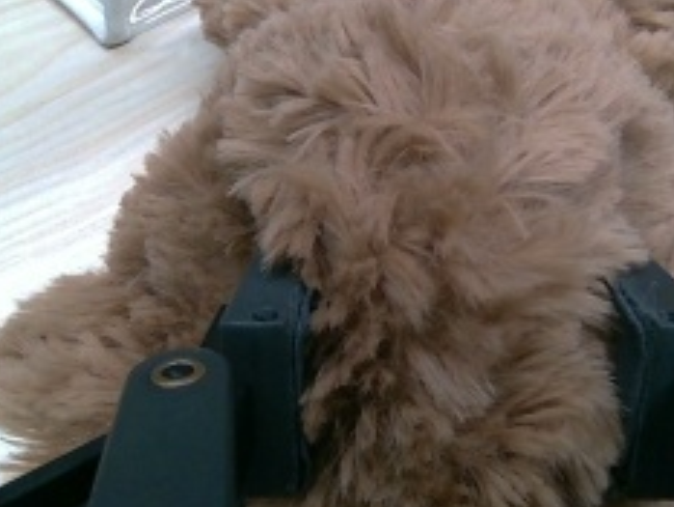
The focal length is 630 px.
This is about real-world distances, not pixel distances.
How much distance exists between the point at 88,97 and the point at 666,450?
225 mm

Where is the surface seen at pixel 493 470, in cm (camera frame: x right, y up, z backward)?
(2.0, -2.7, -7.8)

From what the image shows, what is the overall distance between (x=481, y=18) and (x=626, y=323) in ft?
0.166

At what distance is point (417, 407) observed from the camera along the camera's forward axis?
79mm

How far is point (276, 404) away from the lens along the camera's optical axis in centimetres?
7.8

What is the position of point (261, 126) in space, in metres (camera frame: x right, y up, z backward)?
(-0.011, 0.019, -0.093)

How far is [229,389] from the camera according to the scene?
0.070 metres

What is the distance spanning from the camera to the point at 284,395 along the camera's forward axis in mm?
77

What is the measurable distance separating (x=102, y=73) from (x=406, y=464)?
0.702ft

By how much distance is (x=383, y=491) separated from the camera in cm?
8.0

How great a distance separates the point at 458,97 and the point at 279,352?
1.71 inches

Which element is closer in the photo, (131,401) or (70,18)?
(131,401)

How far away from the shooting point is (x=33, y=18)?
10.17 inches

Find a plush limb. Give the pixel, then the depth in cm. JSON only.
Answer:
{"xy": [455, 328], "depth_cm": 7.9}

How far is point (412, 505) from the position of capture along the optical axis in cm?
7.9

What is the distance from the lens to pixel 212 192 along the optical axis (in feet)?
0.346

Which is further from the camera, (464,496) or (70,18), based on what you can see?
(70,18)
